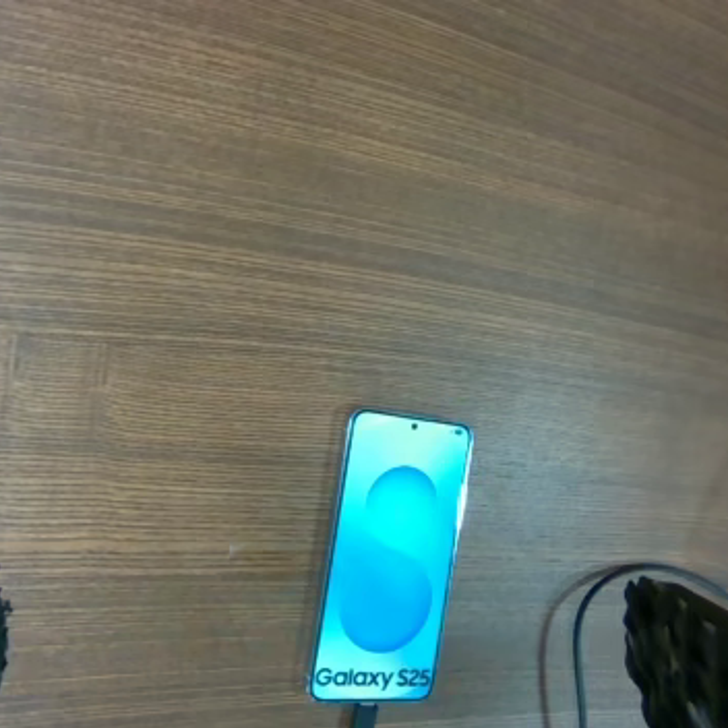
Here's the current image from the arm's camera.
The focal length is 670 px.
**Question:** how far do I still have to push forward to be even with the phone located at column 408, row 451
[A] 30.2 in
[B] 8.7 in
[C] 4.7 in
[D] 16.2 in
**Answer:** [B] 8.7 in

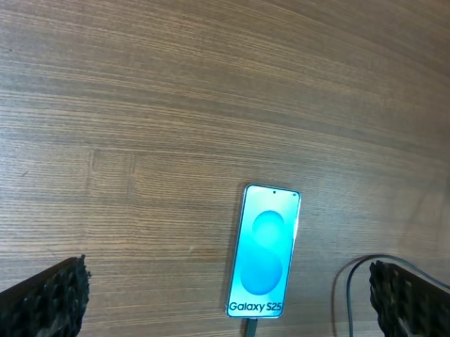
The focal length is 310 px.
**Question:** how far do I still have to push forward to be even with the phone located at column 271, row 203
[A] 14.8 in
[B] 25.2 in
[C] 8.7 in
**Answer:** [C] 8.7 in

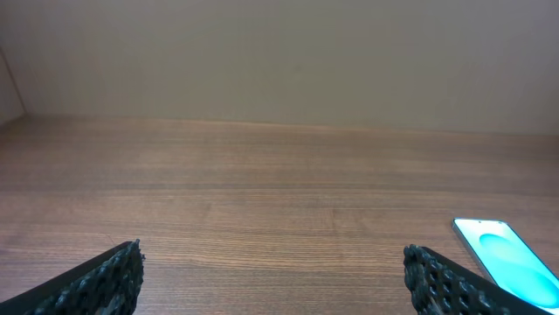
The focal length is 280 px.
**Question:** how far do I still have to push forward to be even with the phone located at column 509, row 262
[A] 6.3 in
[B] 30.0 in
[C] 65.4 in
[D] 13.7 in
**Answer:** [A] 6.3 in

